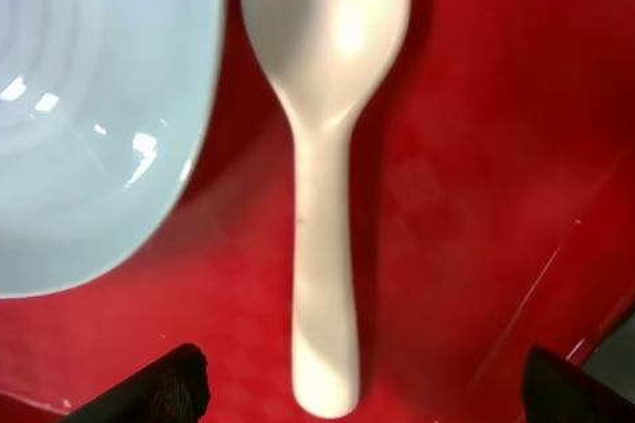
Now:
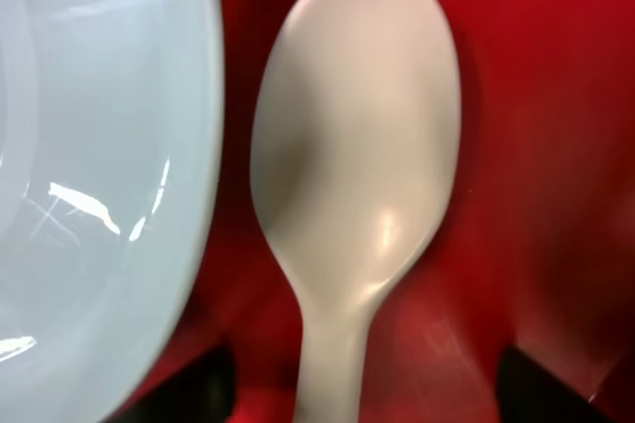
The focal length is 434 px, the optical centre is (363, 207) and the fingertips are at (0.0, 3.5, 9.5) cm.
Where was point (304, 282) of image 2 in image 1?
[296, 107]
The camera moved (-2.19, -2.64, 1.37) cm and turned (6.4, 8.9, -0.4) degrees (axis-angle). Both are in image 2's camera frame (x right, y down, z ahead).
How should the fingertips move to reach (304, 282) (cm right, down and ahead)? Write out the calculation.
In image 1: (296, 107)
Lens distortion: small
With the camera's turn undone = (296, 107) rotated by (-6.4, -8.9, 0.4) degrees = (227, 154)
Shift in y = 154 - 282 = -128 px
Pixels from centre = 154 - 207 = -53 px
Depth = (focal length * move down - pixels from centre * move ahead) / shift = (434 * (-2.64) - (-53) * 1.37) / (-128) = (-1145.76 - (-72.61)) / (-128) = -1073.15 / (-128) = 8.4 cm
Right of the camera = (x - centre x) * depth / focal length = (304 - 363) * 8.4 / 434 = -1.1 cm
Down from the camera = (y - centre y) * depth / focal length = (282 - 207) * 8.4 / 434 = 1.5 cm
Offset = (right, down, depth) - fingertips = (-1.1, 1.5, 8.4) - (0.0, 3.5, 9.5) = (-1.1, -2.0, -1.1) cm
Is that point where the fingertips would close? no
